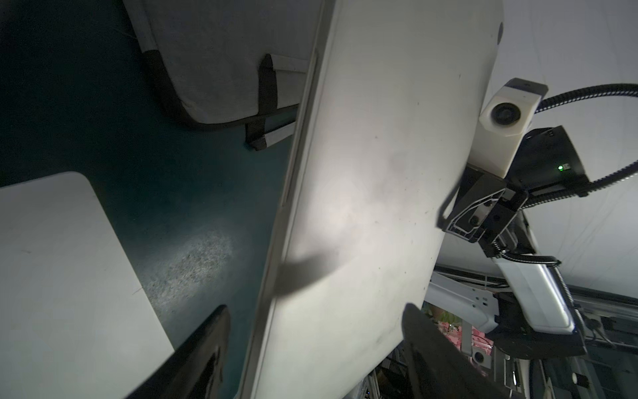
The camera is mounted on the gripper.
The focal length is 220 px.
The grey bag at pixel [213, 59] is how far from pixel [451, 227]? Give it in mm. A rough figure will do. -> 300
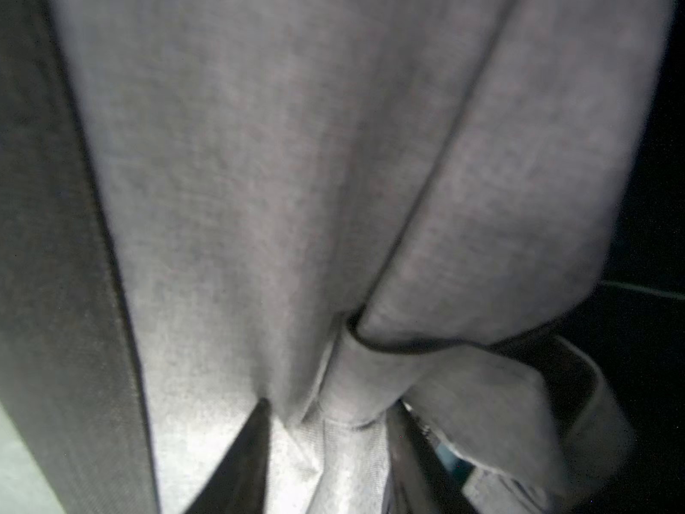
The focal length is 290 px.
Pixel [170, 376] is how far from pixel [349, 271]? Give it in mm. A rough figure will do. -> 65
